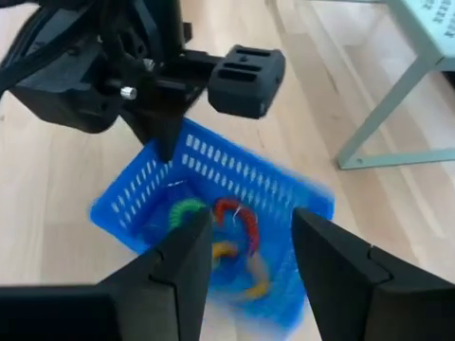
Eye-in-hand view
What is the forward (approach-axis) distance from the jaw tips to the blue basket at (214, 170)?
[A] 14.8 centimetres
[B] 28.8 centimetres
[A] 14.8 centimetres

Determine whether the gripper is lined up with the blue basket at (214, 170) to a tolerance of 3 centimetres.
[A] Yes
[B] No
[B] No

